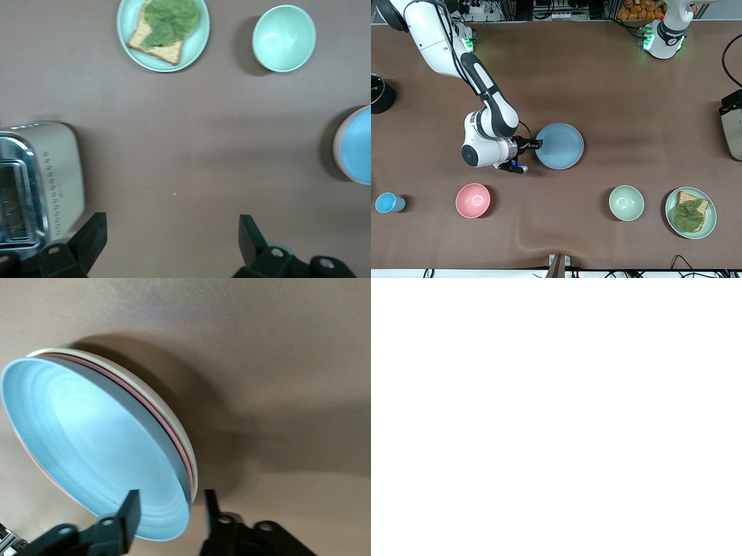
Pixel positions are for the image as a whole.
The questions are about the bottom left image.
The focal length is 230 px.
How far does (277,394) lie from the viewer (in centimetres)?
14.1

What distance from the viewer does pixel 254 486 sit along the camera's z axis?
7.76 inches

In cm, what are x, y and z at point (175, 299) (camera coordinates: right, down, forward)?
(-0.7, -7.0, 13.2)

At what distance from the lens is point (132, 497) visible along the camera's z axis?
14.4 cm

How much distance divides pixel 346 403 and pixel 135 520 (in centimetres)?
14.6

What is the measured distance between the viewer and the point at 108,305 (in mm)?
149

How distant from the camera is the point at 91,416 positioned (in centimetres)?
20.2

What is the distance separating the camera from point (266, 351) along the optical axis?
129mm

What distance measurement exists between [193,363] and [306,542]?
19.4 cm

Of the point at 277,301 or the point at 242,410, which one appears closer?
the point at 277,301

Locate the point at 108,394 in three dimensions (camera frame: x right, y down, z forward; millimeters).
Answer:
(-45, -14, 130)

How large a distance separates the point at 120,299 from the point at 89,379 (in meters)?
0.058

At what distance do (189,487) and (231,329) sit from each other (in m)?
0.105

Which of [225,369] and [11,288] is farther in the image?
[11,288]

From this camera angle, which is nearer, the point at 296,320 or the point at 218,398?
the point at 296,320

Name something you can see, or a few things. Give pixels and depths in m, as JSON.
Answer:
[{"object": "blue plate", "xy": [86, 440], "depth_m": 0.234}]

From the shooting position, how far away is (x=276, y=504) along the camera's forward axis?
0.651 feet

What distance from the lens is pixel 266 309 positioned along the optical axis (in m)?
0.117
